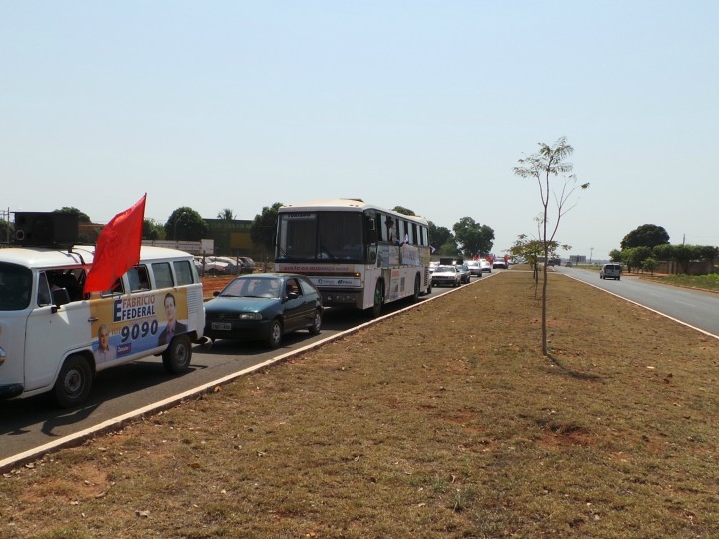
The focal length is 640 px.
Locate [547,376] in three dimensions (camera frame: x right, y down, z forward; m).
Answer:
(2.86, 1.63, 9.70)

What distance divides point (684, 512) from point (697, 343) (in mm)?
11413

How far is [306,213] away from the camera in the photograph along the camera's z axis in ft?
57.2

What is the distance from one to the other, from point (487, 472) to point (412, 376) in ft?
13.7

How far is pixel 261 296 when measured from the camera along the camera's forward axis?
1331cm

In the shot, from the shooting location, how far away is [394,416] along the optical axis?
718 cm

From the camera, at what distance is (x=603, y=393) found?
28.3ft

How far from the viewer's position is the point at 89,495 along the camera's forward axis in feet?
15.6

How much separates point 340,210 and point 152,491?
12815 millimetres

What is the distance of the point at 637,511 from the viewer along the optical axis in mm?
4631

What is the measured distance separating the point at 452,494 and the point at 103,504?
255 cm

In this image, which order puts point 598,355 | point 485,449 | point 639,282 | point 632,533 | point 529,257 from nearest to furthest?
1. point 632,533
2. point 485,449
3. point 598,355
4. point 529,257
5. point 639,282

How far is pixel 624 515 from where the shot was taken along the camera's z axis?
14.9 feet

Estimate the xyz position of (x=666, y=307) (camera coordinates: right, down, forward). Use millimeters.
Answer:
(12931, 1621, 26861)

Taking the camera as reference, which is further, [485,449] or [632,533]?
[485,449]

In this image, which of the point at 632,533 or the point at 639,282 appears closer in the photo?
the point at 632,533

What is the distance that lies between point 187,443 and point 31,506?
1737 mm

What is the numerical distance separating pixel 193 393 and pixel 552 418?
14.1 ft

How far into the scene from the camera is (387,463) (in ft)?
18.2

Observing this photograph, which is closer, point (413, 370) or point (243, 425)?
point (243, 425)

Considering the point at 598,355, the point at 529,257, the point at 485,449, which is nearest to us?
the point at 485,449

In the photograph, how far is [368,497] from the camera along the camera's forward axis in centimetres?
477

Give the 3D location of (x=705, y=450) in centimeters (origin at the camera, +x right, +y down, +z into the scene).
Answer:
(340, 178, 627)
